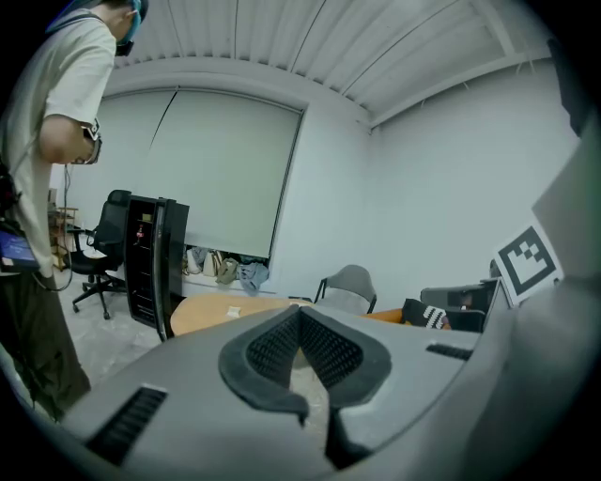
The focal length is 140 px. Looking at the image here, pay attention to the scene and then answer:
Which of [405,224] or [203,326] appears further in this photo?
[405,224]

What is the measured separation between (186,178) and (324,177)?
156.3cm

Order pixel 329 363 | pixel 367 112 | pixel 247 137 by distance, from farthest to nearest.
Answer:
pixel 367 112 > pixel 247 137 > pixel 329 363

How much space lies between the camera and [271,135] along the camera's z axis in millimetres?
1496

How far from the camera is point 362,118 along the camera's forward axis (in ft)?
5.62

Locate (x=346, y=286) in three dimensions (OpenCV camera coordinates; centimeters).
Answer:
(48.8, 51.8, 144.1)

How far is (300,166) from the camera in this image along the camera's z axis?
1.50 metres

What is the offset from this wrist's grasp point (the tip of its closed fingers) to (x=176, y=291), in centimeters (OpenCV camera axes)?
(-109.1, 41.7, 85.2)

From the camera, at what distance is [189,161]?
3.959 feet

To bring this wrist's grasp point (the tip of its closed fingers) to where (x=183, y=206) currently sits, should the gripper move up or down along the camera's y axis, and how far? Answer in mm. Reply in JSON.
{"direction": "up", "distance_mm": 308}

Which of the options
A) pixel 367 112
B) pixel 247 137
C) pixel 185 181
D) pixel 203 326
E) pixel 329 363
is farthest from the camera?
pixel 367 112

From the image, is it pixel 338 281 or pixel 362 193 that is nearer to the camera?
pixel 338 281

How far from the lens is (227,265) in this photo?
4.383 feet

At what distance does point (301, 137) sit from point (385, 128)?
1.39 metres

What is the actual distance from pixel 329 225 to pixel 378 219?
2.101 feet

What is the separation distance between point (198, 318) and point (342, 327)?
88.7 centimetres

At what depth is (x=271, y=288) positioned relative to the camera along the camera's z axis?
150.5 cm

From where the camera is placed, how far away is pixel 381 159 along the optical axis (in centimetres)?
170.0

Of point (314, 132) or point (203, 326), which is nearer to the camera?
point (203, 326)

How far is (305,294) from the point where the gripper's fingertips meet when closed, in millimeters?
1683

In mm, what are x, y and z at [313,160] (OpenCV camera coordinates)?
(148, -909, 1539)

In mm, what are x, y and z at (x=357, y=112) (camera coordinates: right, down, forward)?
(877, -1941, 1684)

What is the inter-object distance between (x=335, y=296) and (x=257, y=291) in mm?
1068

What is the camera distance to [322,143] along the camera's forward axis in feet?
5.12

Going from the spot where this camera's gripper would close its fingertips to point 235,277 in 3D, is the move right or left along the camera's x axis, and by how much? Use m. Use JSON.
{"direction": "left", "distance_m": 0.671}

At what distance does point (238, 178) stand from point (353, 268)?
5.269 feet

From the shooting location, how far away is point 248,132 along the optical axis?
1.40 meters
